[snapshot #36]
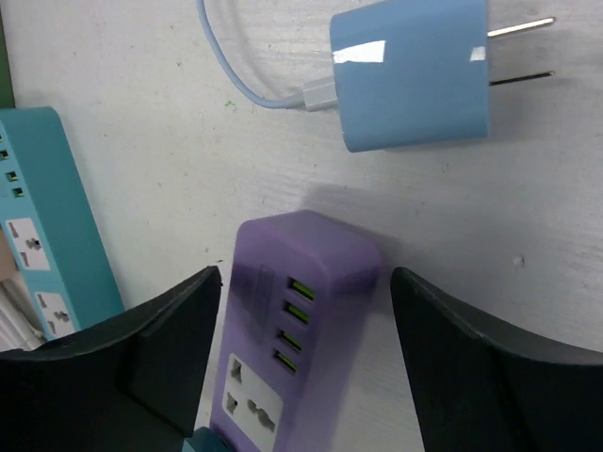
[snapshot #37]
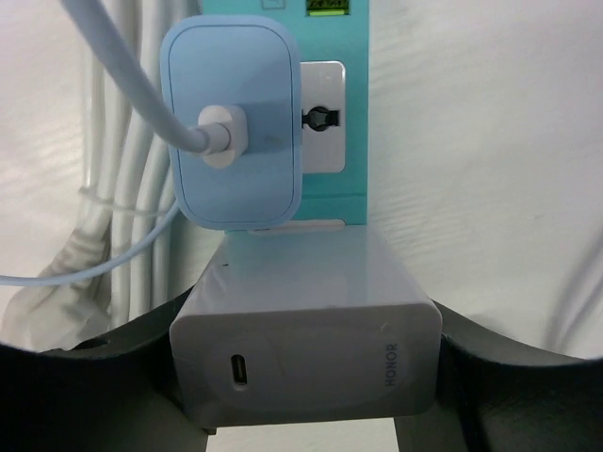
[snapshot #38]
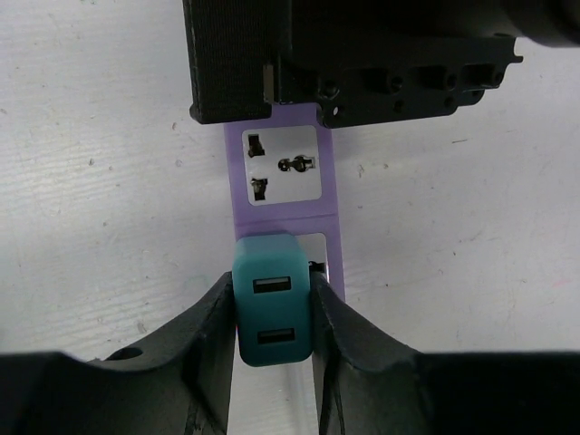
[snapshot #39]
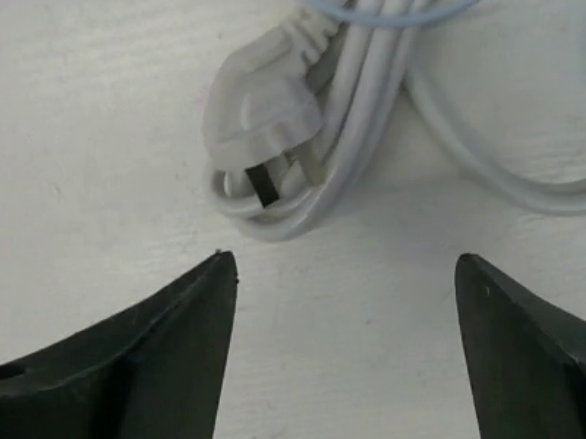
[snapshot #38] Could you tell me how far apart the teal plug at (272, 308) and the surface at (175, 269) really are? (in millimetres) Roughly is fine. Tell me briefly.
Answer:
83 millimetres or so.
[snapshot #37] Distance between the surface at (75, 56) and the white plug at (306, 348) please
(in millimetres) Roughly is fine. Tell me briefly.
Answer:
About 140 millimetres.
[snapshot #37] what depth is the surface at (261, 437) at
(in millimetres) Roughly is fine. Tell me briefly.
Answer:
Roughly 94 millimetres from the viewpoint.
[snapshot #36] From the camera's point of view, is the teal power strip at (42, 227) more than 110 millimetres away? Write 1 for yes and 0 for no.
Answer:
1
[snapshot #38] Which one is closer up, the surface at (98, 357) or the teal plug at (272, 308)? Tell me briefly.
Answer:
the teal plug at (272, 308)
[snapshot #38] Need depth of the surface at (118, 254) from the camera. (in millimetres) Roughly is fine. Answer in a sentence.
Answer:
I'd estimate 179 millimetres.
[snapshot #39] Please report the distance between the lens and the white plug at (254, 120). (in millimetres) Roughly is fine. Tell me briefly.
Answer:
Roughly 161 millimetres from the viewpoint.
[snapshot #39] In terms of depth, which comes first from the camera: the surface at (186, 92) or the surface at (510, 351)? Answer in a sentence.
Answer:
The surface at (510, 351) is the nearer one.
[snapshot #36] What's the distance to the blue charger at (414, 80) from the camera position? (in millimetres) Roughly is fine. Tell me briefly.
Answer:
Somewhere near 100 millimetres.
